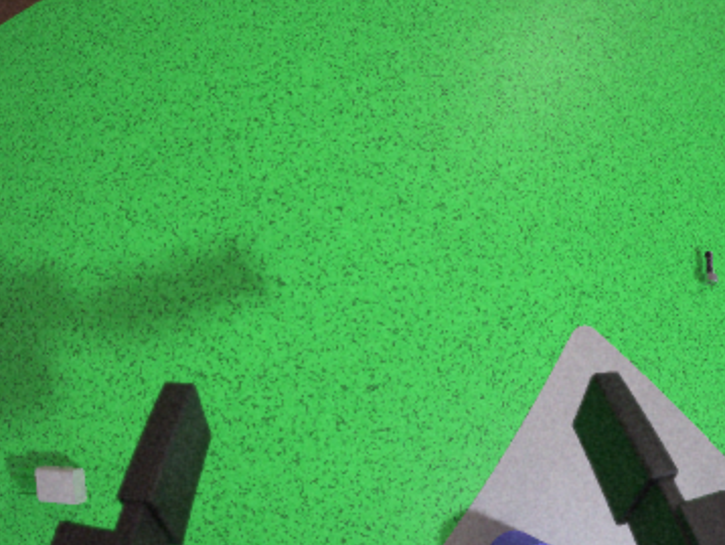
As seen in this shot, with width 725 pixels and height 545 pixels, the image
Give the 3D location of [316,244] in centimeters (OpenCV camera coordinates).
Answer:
(-2.1, -1.3, 20.9)

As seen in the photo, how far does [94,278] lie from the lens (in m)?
0.19

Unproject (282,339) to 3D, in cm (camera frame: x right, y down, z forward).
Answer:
(-3.6, 2.9, 19.3)

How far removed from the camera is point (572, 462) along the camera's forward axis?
19.5 centimetres

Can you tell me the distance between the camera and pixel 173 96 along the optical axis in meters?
0.22

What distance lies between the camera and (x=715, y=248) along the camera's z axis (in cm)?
25.6

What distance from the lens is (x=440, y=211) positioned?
224 mm

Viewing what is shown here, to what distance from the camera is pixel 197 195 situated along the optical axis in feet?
0.68

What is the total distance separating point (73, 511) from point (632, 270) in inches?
12.94

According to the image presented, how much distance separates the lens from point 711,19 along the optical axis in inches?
15.00

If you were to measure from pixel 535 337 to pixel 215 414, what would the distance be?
0.520 feet

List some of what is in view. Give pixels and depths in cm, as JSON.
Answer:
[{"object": "bolt", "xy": [707, 276], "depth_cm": 23.7}, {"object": "plug", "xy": [51, 483], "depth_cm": 14.6}]

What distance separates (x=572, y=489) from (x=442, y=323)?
0.367 ft

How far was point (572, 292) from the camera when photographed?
223 millimetres
